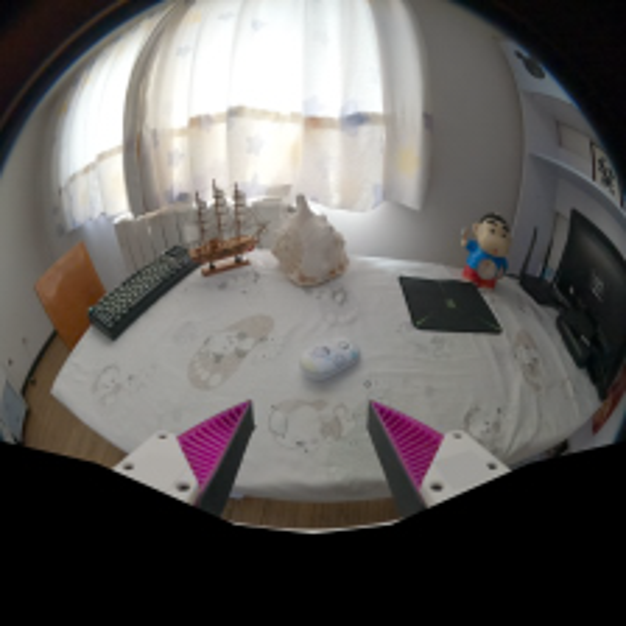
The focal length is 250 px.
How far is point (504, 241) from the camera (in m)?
0.477
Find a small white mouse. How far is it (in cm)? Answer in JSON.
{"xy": [333, 359], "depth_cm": 36.8}
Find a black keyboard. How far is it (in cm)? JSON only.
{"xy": [143, 289], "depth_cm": 46.4}
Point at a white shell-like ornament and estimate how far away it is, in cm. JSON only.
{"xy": [308, 247], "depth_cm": 52.7}
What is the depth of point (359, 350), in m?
0.405
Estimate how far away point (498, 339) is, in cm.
43.4
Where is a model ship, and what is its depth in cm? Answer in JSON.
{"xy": [222, 222], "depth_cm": 52.7}
